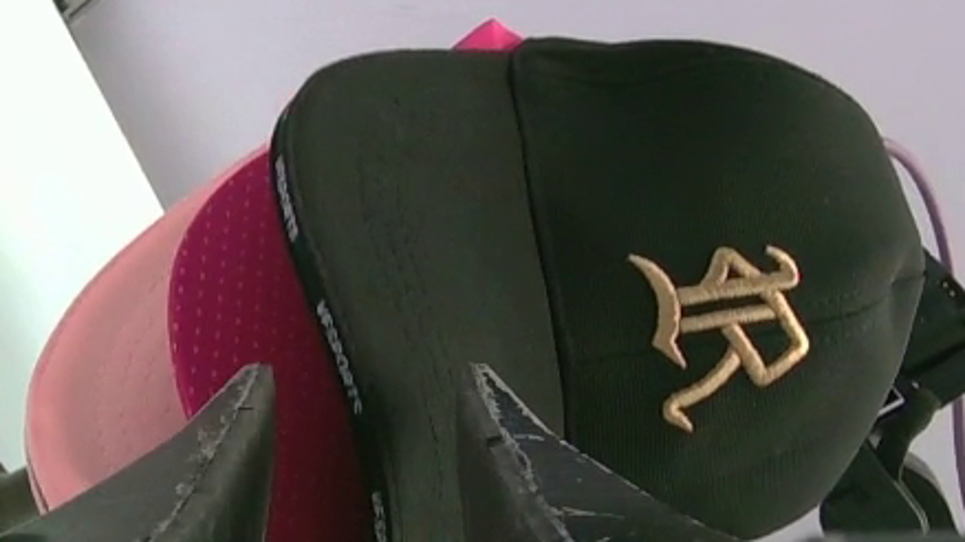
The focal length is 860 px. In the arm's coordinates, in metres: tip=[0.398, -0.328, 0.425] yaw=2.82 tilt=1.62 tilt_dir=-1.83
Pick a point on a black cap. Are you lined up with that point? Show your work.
Black cap: pixel (662, 230)
Going straight down, the gripper lands: below the picture
Error right in the picture: about 0.080 m
Error up in the picture: about 0.080 m
Picture right, in the arm's axes = (cos(yaw), sin(yaw)) = (cos(2.82), sin(2.82)) = (-0.949, 0.316)
Picture up, in the arm's axes = (-sin(yaw), cos(yaw)) = (-0.316, -0.949)
Move = error right * picture right + error up * picture up = 0.080 * (-0.949, 0.316) + 0.080 * (-0.316, -0.949) = (-0.101, -0.051) m
Target = tip + move = (0.398, -0.328) + (-0.101, -0.051) = (0.297, -0.379) m
Length of the move = sqrt((-0.101)^2 + (-0.051)^2) = 0.113 m
Lined up (within 0.02 m)? 0.113 >= 0.02, so no
